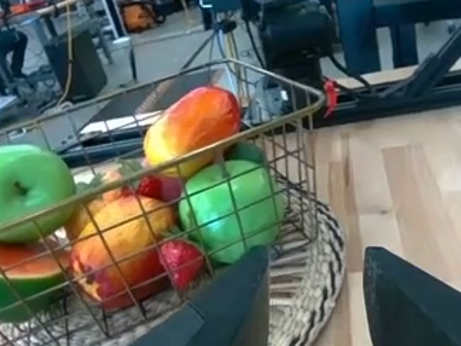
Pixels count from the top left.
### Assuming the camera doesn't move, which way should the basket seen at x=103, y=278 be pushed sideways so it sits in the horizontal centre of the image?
Right.

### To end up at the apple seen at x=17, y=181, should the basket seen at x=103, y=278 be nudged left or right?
Left.

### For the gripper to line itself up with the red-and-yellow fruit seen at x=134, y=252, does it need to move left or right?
Left.

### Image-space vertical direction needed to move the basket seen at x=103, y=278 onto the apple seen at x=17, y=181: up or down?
Up.

